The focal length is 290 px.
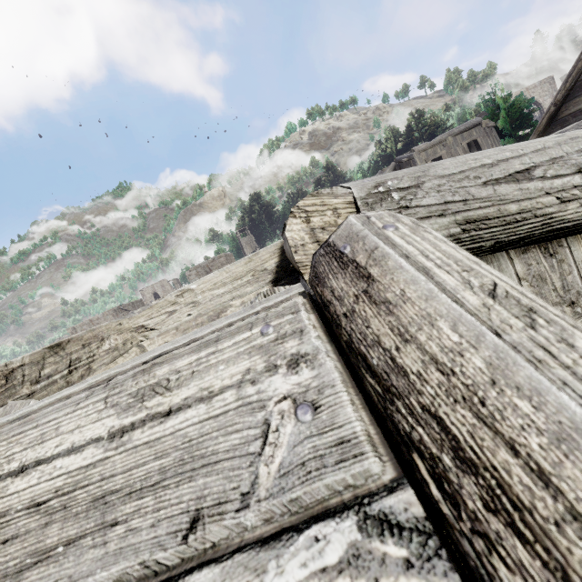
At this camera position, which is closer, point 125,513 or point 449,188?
point 125,513

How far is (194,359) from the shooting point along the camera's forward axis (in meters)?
0.88

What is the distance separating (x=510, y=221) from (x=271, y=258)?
2542mm

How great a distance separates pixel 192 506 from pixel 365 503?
0.34 m

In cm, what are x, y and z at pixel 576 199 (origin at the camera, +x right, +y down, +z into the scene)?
(104, -33, 106)

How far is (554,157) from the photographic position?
3.51 feet

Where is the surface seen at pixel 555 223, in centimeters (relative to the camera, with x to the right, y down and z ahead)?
(99, -25, 109)

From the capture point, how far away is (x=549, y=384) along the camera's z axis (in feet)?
1.30

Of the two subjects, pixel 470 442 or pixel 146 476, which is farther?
pixel 146 476

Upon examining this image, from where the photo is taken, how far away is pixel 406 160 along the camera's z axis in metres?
18.5

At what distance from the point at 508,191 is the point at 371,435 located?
1.01 metres

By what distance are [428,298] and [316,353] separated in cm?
30

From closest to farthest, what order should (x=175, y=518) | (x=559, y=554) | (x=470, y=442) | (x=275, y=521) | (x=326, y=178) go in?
(x=559, y=554), (x=470, y=442), (x=275, y=521), (x=175, y=518), (x=326, y=178)

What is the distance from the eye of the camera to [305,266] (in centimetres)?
113

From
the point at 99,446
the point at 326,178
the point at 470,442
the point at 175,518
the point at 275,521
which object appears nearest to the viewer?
the point at 470,442

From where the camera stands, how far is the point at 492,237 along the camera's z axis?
109 centimetres

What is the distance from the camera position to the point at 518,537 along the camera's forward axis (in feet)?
1.14

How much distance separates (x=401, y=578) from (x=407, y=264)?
1.73ft

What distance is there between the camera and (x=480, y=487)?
0.39 meters

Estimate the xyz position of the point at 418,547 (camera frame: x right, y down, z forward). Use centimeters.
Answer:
(18, 37, 42)

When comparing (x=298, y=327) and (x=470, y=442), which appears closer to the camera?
(x=470, y=442)

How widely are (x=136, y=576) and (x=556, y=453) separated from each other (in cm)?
70

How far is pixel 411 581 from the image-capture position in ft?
1.30
